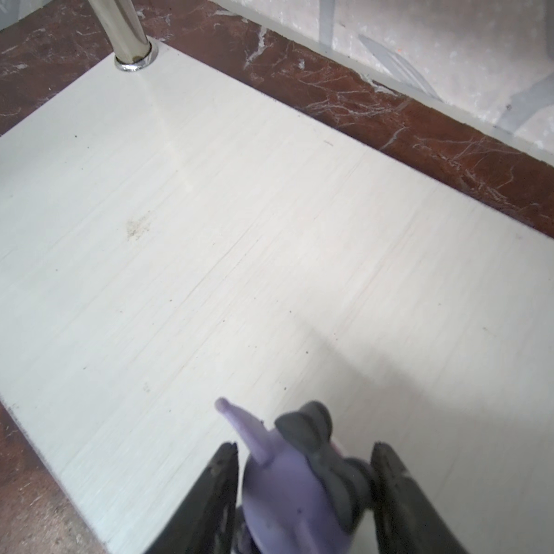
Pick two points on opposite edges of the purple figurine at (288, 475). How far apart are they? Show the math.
Physical span ≈ 3.3 cm
Edges: (243, 475), (371, 475)
Apparent span = 371 - 243 = 128 px
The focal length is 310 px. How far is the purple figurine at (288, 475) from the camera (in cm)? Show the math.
Depth = focal length * physical span / apparent span = 310 * 3.3 / 128 = 8.0 cm
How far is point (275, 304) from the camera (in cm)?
14.0
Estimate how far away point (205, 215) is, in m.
0.16
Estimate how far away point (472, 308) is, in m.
0.13
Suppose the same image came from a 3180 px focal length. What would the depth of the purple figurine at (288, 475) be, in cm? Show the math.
Depth = focal length * physical span / apparent span = 3180 * 3.3 / 128 = 82.0 cm
